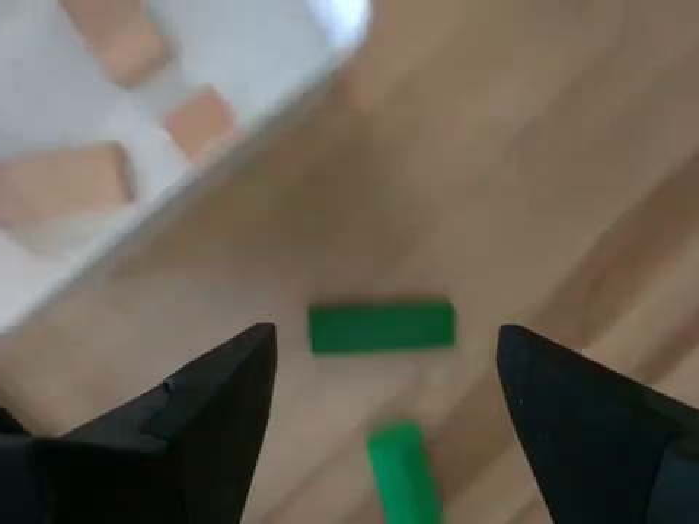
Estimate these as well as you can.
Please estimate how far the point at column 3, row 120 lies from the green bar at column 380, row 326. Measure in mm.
Around 213 millimeters.
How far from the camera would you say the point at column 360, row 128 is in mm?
Around 242 millimeters.
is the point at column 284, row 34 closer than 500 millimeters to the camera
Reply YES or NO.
YES.
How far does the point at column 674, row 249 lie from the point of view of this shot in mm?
Around 256 millimeters.
